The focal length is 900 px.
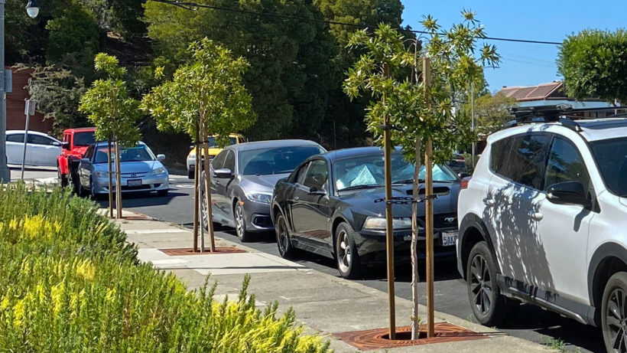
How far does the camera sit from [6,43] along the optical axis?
169ft

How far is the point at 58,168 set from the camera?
94.4ft

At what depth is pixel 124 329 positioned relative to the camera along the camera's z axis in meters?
4.23

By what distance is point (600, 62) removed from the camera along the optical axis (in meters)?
36.6

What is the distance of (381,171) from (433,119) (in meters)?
4.69

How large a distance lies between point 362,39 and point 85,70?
140 ft

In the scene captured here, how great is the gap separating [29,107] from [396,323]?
19.4 metres

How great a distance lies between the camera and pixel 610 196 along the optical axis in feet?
19.8

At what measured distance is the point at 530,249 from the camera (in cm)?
690

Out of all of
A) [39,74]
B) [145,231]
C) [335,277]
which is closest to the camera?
[335,277]

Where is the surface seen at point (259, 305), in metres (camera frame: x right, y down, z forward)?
(-0.52, 1.24, 8.71)

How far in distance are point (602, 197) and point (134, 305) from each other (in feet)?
10.9

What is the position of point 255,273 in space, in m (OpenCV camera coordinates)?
(-0.70, 1.18, 10.99)

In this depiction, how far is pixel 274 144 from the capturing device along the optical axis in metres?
15.9

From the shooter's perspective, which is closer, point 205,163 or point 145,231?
point 205,163

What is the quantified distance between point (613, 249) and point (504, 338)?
1.53m

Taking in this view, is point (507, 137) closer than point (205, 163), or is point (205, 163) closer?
point (507, 137)

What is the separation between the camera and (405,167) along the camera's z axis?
38.0 ft

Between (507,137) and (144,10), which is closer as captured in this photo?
(507,137)

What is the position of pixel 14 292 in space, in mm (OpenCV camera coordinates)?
(-1547, 602, 4680)

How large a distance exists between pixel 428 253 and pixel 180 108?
21.6 feet

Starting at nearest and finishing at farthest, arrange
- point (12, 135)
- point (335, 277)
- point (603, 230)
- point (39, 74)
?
1. point (603, 230)
2. point (335, 277)
3. point (12, 135)
4. point (39, 74)

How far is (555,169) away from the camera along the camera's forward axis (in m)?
6.93
